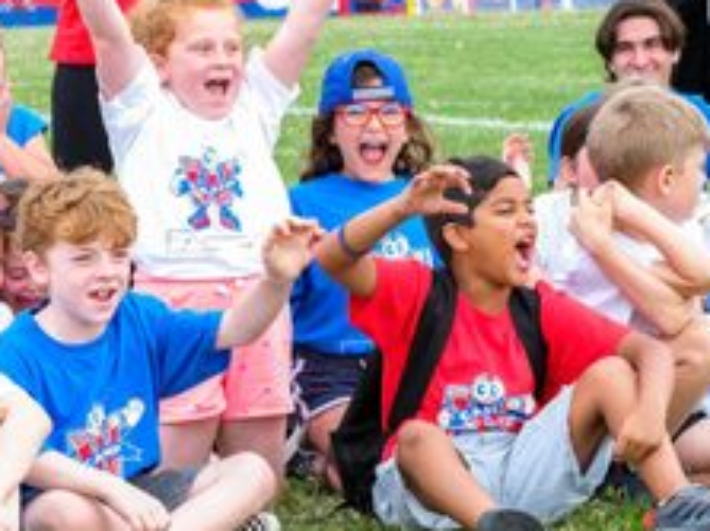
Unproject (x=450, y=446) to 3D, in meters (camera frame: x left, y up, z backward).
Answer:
(-0.23, -0.43, -6.11)

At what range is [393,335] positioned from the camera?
20.9 ft

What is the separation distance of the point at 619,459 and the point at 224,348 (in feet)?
3.78

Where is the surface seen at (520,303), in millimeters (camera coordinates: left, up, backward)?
(-416, -96, -6498)

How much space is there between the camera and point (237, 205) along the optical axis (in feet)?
23.9

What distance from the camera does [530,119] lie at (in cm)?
1932

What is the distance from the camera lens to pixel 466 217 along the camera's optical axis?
6.32 m

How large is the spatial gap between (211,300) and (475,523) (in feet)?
5.05

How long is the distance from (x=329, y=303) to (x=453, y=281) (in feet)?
3.43

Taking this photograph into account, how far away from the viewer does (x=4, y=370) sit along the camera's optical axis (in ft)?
20.9

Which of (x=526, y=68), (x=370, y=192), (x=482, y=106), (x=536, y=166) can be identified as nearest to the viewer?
(x=370, y=192)

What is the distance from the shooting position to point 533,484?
20.6ft

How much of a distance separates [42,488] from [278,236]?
0.89 metres

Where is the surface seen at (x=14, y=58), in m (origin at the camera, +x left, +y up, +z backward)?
(3.87, 2.35, -28.94)

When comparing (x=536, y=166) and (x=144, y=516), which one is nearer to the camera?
(x=144, y=516)

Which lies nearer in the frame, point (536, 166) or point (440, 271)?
point (440, 271)

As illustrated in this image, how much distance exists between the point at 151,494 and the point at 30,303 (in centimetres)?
114

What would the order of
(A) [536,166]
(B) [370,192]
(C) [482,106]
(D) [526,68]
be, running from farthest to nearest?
1. (D) [526,68]
2. (C) [482,106]
3. (A) [536,166]
4. (B) [370,192]

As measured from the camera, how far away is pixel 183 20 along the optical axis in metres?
7.36

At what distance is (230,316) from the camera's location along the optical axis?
628 centimetres

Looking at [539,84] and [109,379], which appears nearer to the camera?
[109,379]

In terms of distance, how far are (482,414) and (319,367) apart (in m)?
1.11

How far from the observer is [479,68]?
84.9 feet
